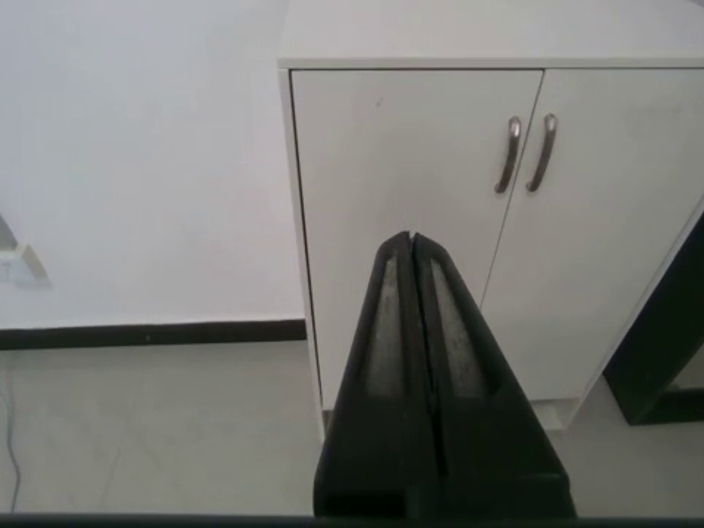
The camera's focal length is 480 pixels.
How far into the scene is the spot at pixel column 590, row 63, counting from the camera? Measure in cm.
45.9
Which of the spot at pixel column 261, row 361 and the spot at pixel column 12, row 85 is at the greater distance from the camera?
spot at pixel column 261, row 361
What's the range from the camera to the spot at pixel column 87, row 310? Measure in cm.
107.7
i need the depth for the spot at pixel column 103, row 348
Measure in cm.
115.4
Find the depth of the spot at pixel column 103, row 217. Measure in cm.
90.4
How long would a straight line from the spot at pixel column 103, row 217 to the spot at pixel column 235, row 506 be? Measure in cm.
59.5
